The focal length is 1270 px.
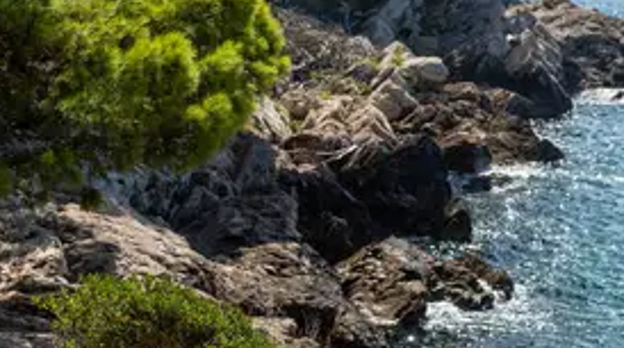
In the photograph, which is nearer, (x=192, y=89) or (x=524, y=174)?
(x=192, y=89)

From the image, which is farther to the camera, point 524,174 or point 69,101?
point 524,174

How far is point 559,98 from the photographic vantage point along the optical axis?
5509cm

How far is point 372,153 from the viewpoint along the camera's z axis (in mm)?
34412

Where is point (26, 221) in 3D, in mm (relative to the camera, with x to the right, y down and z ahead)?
(-4384, 728, 20091)

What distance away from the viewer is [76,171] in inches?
573

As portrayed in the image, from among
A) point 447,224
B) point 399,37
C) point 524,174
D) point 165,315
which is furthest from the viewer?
point 399,37

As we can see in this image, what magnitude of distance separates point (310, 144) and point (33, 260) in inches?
628

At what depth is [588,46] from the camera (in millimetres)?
68082

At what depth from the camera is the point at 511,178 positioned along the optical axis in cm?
4233

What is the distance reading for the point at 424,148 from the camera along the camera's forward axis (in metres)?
35.3

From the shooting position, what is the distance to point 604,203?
130 feet

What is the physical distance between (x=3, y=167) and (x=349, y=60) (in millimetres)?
28744

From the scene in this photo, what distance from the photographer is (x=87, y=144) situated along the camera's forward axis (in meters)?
14.5

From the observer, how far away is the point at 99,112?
45.8 feet

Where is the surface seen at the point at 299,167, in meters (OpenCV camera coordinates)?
(-0.30, -0.17, 31.85)

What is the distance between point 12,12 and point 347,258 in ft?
59.9

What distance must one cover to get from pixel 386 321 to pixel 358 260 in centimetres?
283

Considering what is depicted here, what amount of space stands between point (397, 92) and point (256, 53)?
24.2 meters

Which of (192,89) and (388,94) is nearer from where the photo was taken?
(192,89)

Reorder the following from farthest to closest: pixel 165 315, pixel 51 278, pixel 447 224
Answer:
1. pixel 447 224
2. pixel 51 278
3. pixel 165 315

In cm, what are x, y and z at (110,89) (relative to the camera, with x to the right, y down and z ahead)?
(-217, -92, 1396)

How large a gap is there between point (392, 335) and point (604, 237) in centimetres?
1139
